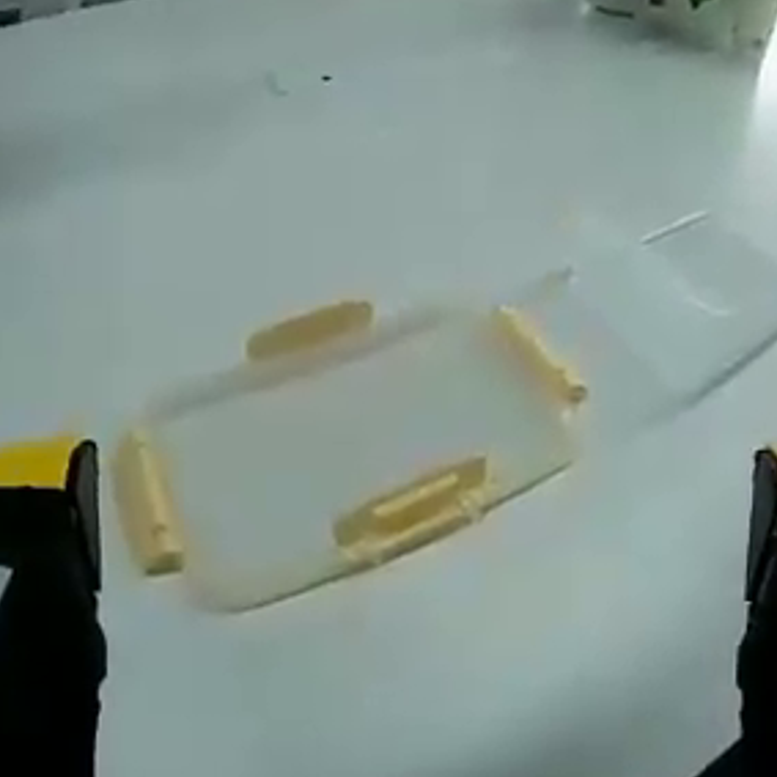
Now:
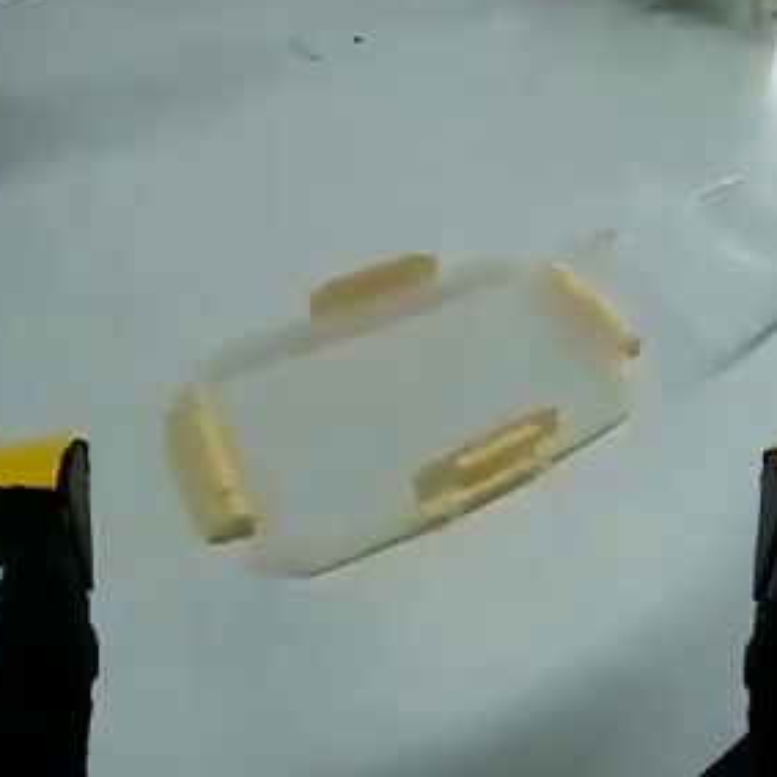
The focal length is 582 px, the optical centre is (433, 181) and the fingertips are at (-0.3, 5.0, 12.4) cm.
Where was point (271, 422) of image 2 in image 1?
[206, 463]
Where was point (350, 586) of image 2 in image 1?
[277, 623]
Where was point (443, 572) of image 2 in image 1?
[373, 614]
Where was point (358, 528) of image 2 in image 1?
[287, 567]
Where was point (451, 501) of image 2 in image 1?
[371, 548]
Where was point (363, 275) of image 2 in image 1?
[299, 321]
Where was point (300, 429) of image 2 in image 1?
[234, 471]
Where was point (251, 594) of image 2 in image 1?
[182, 627]
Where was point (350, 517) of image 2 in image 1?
[278, 557]
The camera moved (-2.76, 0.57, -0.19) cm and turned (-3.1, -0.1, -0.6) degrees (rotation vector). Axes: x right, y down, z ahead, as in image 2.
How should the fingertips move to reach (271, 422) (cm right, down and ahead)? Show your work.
In image 1: (206, 463)
Lens distortion: too large to triangulate
Estimated depth ≈ 21.9 cm
Right of the camera ≈ -6.7 cm
Down from the camera ≈ 9.9 cm
From the fingertips = (right, down, depth) - fingertips = (-6.7, 9.9, 21.9) - (-0.3, 5.0, 12.4) = (-6.4, 4.9, 9.5) cm
Would closing now pinch that exact spot? no
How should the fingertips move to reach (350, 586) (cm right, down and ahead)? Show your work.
In image 1: (277, 623)
Lens distortion: too large to triangulate
Estimated depth ≈ 16.3 cm
Right of the camera ≈ -2.9 cm
Down from the camera ≈ 13.9 cm
From the fingertips = (right, down, depth) - fingertips = (-2.9, 13.9, 16.3) - (-0.3, 5.0, 12.4) = (-2.6, 8.9, 3.9) cm
Would closing now pinch that exact spot? no
